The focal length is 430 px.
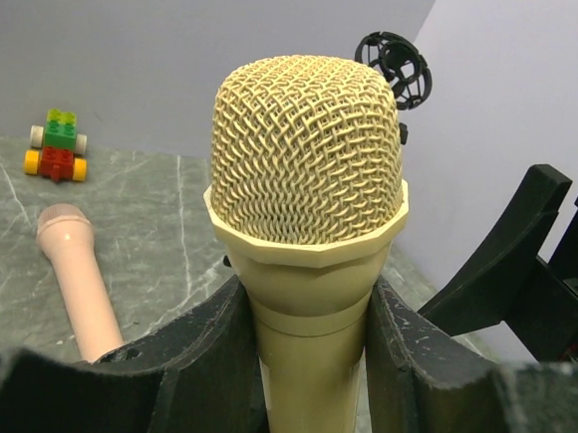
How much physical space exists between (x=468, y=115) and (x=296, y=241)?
0.69 metres

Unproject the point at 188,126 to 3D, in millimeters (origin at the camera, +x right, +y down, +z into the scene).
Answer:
(-155, -141, 700)

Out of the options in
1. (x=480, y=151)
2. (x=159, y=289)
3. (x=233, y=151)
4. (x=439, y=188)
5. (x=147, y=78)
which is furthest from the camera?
(x=439, y=188)

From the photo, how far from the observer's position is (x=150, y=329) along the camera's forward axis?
419 millimetres

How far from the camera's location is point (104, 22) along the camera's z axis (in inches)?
22.28

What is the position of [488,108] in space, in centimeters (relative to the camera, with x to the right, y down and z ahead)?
(32.0, -17.3, 66.3)

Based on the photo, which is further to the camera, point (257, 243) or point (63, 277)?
point (63, 277)

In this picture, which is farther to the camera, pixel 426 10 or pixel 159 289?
pixel 426 10

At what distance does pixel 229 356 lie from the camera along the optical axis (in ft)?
0.31

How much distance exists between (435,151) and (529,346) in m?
0.56

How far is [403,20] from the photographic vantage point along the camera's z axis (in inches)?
29.79

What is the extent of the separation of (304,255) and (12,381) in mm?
60

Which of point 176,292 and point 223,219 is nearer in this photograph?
point 223,219

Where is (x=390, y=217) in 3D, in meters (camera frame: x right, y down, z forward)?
(0.023, 0.000, 0.096)

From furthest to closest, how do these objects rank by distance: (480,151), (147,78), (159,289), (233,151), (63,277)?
(480,151), (147,78), (159,289), (63,277), (233,151)

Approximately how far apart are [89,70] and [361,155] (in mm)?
599

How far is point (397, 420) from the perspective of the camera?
7.6 cm

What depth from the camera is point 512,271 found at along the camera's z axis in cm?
21.9

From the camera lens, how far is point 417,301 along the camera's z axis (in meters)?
0.63

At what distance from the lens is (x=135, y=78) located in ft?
2.04

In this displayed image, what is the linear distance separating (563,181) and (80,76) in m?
0.59

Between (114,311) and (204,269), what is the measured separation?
0.391ft

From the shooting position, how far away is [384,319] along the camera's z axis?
9.9cm
